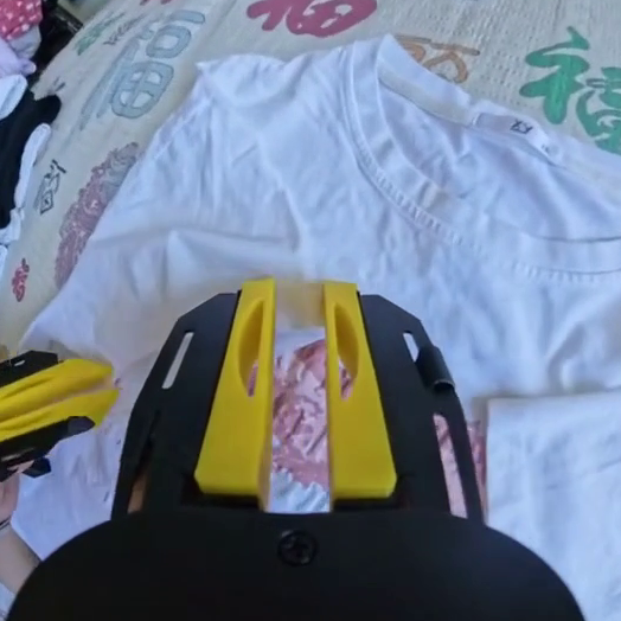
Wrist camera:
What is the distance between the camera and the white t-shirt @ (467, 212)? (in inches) about 5.4in
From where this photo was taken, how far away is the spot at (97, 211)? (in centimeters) about 22.0cm
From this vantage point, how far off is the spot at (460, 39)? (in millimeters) about 144mm
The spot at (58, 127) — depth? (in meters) about 0.268m
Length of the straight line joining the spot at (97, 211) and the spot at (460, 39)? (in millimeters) about 277mm
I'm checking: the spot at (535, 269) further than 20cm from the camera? no
